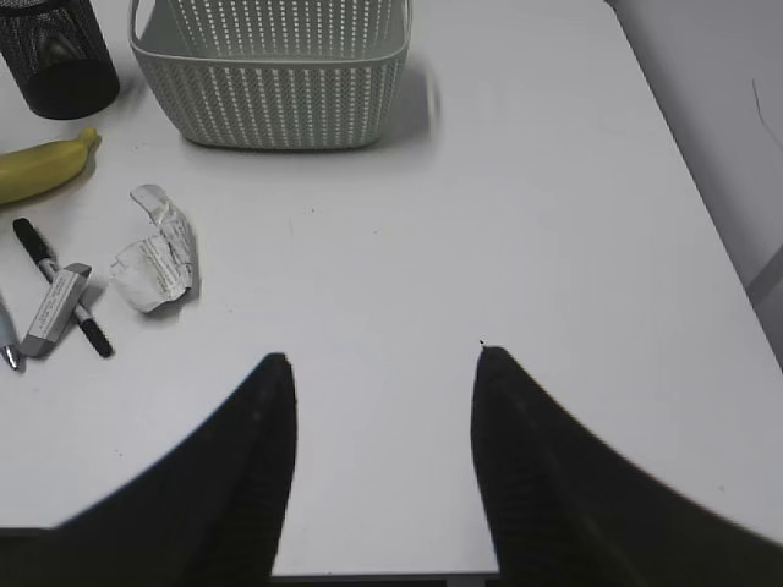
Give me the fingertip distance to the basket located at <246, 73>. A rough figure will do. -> 35 centimetres.
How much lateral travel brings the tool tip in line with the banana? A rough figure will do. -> Left 25 centimetres.
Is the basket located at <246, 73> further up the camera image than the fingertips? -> Yes.
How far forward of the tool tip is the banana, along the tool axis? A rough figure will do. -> 33 centimetres.
